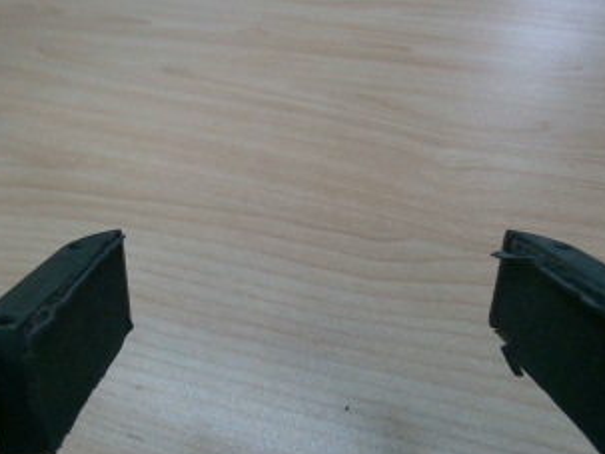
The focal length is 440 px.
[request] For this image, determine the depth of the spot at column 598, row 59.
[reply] 26.7 centimetres
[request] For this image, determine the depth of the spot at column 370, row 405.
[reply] 13.6 centimetres
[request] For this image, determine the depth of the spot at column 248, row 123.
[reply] 22.1 centimetres
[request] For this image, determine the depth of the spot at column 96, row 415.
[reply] 13.0 centimetres
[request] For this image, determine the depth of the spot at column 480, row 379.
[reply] 14.3 centimetres
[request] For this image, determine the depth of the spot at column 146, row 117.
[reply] 22.3 centimetres
